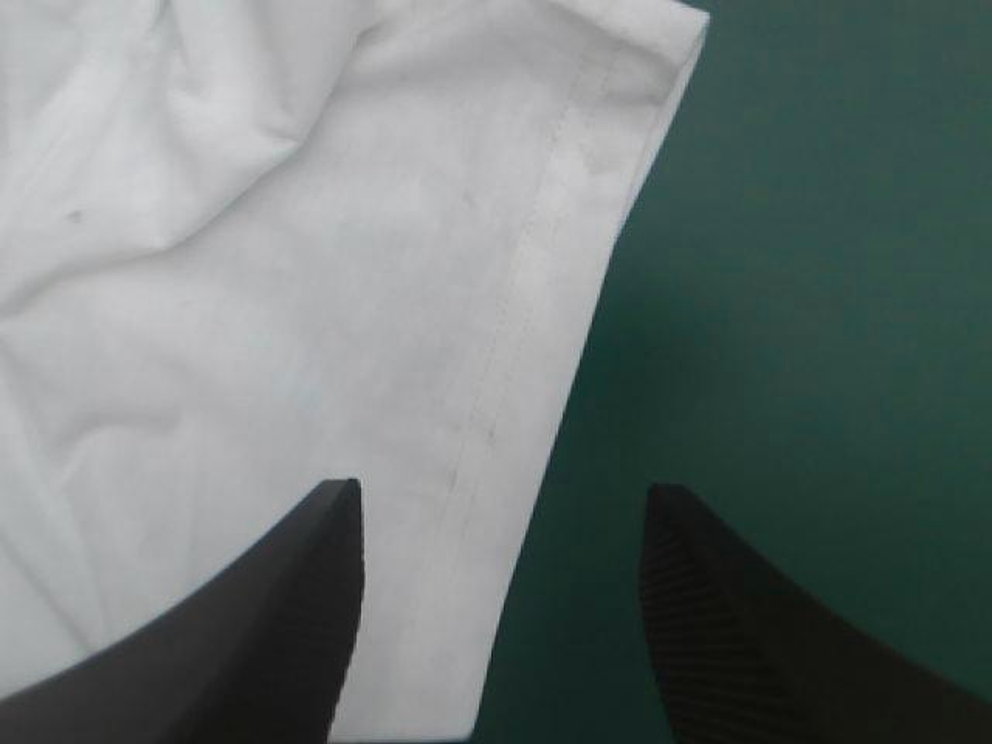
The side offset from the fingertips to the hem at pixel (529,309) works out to 0.7 cm right.
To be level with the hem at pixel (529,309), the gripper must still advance 7.4 cm.
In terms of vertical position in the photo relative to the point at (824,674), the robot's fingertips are further up.
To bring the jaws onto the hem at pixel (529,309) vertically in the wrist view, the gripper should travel 1.4 cm up.
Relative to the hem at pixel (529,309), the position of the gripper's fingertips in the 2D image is lower.
